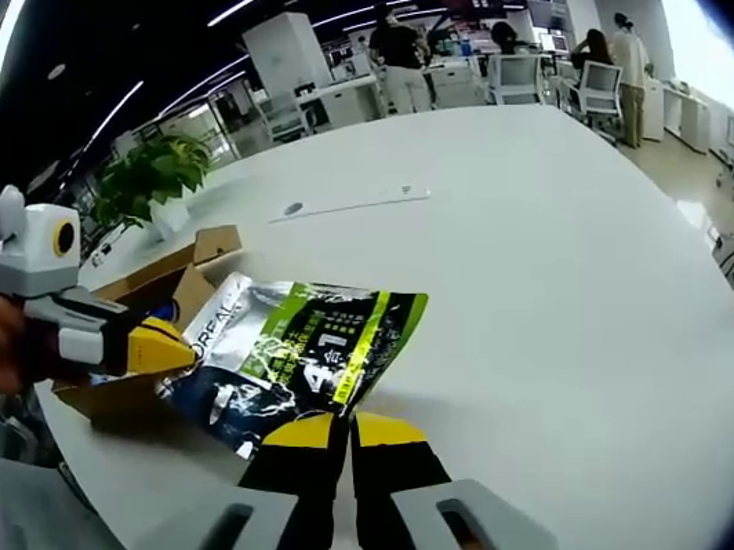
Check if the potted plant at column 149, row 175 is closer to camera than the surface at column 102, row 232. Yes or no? yes
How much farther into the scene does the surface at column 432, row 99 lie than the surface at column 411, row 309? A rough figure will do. 225 cm
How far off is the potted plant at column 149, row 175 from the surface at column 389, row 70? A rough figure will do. 234 cm
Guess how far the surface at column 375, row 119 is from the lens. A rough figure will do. 301 cm
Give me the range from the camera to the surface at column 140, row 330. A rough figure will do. 14 cm
